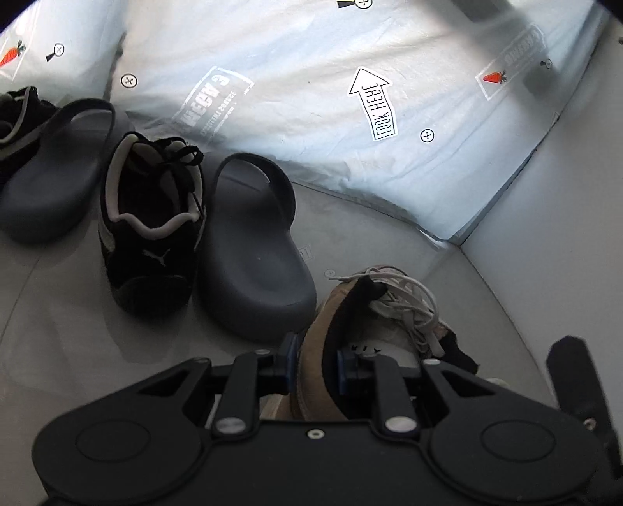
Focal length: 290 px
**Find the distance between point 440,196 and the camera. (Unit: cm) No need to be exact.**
59

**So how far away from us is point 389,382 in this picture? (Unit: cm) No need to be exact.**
8

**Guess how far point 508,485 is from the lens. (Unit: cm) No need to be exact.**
3

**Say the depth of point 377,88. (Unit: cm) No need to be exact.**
40

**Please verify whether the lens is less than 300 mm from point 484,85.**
no

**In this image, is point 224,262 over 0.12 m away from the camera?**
yes

